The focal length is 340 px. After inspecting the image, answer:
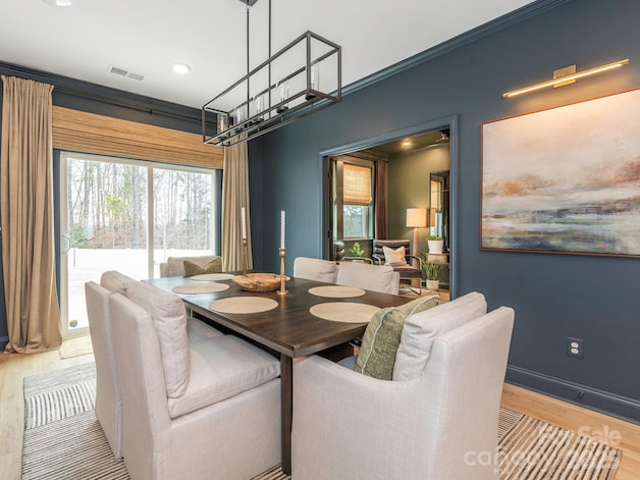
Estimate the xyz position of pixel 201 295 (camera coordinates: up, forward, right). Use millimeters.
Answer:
(-340, 2109, -734)

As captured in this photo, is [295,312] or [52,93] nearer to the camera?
[295,312]

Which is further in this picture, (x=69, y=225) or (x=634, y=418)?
(x=69, y=225)

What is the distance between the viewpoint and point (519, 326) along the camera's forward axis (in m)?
2.46

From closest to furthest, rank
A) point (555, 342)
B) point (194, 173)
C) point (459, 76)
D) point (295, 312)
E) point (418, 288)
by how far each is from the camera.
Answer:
point (295, 312), point (555, 342), point (459, 76), point (194, 173), point (418, 288)

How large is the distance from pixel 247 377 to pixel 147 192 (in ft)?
10.8

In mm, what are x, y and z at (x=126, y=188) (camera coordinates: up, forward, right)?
(602, 3953, -2238)

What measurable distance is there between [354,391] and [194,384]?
0.67 meters

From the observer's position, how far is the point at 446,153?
6.06 m

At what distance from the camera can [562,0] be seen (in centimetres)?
220

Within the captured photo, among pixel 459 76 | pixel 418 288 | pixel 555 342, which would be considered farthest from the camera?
pixel 418 288

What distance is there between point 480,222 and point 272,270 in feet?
9.61

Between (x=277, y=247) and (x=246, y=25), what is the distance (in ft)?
8.98

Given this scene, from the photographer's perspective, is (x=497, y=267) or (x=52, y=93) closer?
(x=497, y=267)

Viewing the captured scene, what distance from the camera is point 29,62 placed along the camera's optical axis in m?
3.11

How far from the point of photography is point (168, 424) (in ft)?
4.24

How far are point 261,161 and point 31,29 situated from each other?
9.19 feet

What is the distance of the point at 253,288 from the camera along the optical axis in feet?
7.32

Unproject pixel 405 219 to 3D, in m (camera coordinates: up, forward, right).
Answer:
(0.40, 6.68, 1.66)

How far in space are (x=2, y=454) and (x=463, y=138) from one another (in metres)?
3.49

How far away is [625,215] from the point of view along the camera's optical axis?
78.7 inches

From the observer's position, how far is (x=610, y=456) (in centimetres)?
170

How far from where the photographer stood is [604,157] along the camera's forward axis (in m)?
2.05
